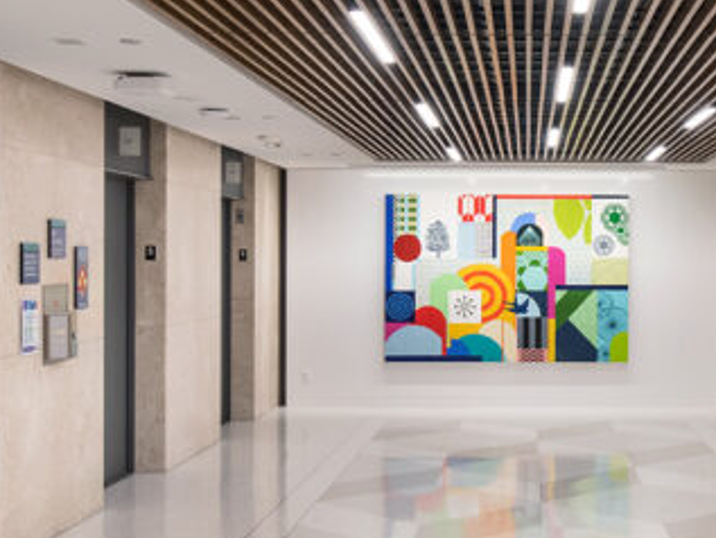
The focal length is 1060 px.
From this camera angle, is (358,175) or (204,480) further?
(358,175)

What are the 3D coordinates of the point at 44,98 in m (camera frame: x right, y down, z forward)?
(-2.09, -1.16, 7.63)

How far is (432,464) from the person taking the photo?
1034cm

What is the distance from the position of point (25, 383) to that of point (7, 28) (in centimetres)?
253

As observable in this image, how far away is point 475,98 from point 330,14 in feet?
10.1

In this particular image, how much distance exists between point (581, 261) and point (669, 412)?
2.35 meters

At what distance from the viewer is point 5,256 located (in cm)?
713

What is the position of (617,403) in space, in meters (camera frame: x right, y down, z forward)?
(3.51, 1.83, 14.05)

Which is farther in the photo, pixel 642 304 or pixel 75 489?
pixel 642 304

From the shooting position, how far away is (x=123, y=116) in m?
9.52

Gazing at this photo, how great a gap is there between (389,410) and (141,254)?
16.7ft

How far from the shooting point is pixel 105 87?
7.73 meters

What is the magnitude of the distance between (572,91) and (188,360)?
4.75 metres

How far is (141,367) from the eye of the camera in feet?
33.4

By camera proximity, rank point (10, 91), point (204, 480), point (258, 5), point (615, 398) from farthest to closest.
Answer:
1. point (615, 398)
2. point (204, 480)
3. point (10, 91)
4. point (258, 5)

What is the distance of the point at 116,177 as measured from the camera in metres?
9.98

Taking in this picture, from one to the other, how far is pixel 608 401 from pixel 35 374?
28.3 feet

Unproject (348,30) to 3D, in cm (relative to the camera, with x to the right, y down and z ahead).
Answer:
(-4, -136, 610)

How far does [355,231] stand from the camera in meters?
14.6

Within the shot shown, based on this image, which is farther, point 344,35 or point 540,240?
point 540,240

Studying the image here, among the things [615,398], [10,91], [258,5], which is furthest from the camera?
[615,398]

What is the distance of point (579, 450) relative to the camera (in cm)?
1086

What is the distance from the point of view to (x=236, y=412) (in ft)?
44.0
